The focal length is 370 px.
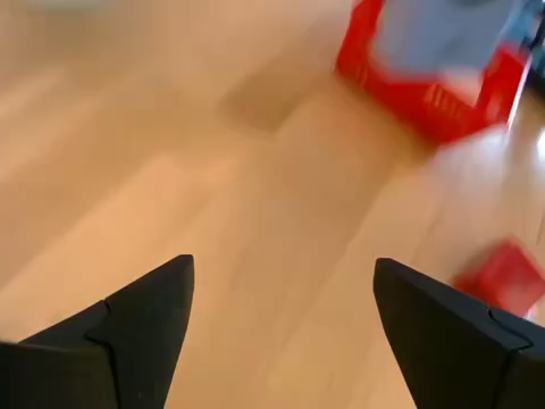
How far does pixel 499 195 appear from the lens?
0.353 meters

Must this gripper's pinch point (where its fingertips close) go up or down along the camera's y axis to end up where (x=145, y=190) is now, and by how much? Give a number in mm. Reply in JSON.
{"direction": "up", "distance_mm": 29}

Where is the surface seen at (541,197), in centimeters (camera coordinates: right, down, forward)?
(26.3, -0.7, 37.6)

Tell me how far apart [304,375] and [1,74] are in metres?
0.269

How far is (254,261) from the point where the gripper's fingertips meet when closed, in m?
0.129

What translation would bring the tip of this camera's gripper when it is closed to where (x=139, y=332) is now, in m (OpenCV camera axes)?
(-0.028, 0.004, -0.043)

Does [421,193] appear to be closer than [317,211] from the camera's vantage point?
No

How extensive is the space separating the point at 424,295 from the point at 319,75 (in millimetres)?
286

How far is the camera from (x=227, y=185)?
253mm

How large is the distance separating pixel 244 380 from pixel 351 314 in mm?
84

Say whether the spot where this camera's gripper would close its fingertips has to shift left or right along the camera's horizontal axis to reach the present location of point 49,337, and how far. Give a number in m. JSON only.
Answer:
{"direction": "left", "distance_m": 0.039}

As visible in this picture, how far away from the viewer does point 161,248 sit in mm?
218

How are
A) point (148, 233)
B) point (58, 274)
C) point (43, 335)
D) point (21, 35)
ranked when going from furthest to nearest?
point (21, 35)
point (148, 233)
point (58, 274)
point (43, 335)

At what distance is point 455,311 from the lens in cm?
7.3

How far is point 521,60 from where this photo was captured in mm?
344

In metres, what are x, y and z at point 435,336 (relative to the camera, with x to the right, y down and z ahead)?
(0.034, 0.028, 0.078)

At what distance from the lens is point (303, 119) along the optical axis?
0.997ft

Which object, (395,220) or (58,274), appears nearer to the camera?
(58,274)

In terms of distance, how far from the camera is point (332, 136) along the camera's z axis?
308 mm

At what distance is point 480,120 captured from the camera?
307 mm

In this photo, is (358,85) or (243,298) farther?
(358,85)

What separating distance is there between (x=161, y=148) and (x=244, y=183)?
62 millimetres

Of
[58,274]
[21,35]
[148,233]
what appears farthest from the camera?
[21,35]

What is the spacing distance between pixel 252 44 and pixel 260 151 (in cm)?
11.0

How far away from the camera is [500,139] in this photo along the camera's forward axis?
15.41 inches

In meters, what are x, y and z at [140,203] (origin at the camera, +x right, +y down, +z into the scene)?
(-0.083, 0.000, 0.224)

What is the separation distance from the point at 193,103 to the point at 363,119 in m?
0.151
